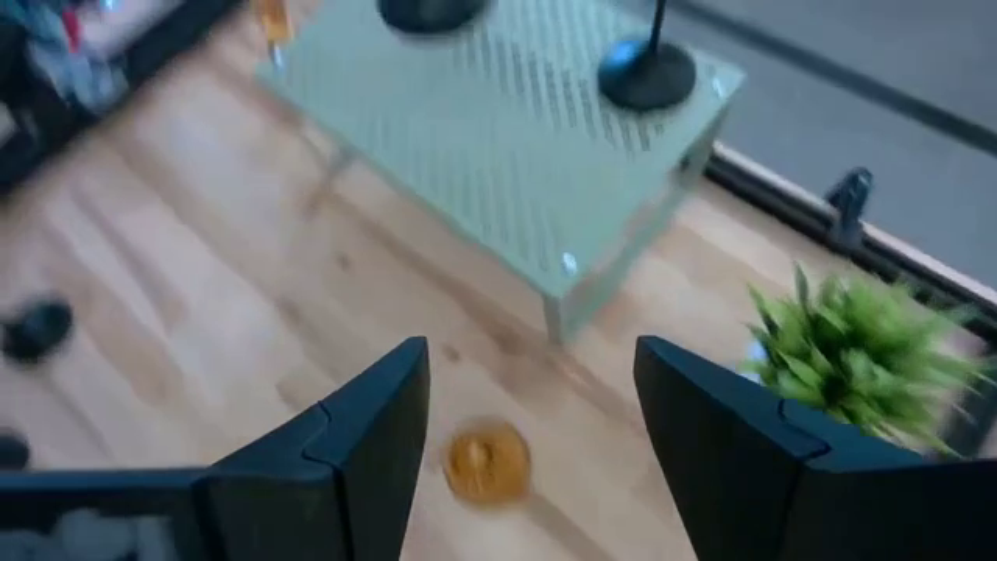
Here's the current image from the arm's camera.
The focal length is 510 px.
Input: Work out where to send the fingers, relative to themselves, to reach the black thin-stemmed holder near (648,67). Use cm. Reply in plain English.
Output: 9.4 cm to the right, 7.0 cm up and 27.1 cm forward from the fingertips.
